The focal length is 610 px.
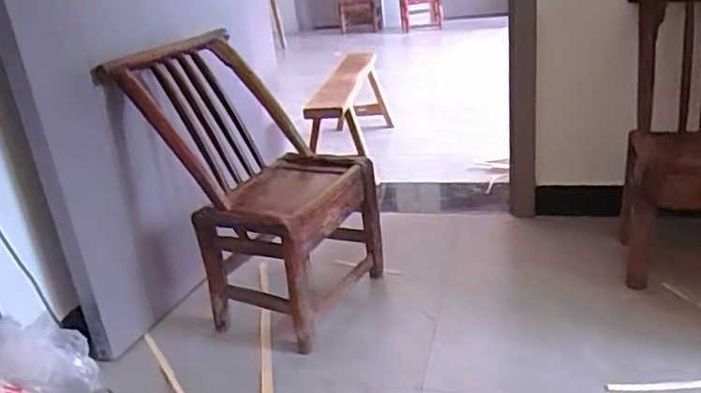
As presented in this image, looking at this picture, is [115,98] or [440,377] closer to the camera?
[440,377]

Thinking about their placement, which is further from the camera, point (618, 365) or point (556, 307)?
point (556, 307)

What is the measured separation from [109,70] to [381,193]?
1238 millimetres

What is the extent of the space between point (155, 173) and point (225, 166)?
0.170 metres

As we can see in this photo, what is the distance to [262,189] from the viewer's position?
141.6 cm

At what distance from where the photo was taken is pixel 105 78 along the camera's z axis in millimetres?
1322

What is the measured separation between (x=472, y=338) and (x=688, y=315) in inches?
19.19

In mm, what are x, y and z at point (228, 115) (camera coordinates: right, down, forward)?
(-303, -201, 1505)

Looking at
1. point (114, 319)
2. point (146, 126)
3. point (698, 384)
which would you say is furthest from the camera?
point (114, 319)

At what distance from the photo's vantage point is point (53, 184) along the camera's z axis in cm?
120.3

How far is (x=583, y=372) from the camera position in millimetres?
1156

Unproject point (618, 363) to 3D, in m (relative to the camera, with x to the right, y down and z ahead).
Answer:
(0.512, 0.320, 1.162)

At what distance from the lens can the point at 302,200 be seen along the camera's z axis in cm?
135.9

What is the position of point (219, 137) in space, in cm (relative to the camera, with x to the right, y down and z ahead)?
(-31.7, -14.4, 147.5)

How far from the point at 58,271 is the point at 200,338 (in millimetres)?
354

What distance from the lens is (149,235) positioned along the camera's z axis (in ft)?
4.811

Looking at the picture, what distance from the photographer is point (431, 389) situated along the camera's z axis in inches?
46.70

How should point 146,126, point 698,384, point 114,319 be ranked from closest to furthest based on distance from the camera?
point 698,384
point 146,126
point 114,319

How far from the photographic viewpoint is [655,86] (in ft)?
4.773

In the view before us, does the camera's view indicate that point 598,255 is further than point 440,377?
Yes

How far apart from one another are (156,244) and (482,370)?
0.811 meters

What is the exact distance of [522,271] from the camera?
156.3 cm

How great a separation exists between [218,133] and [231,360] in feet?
1.783
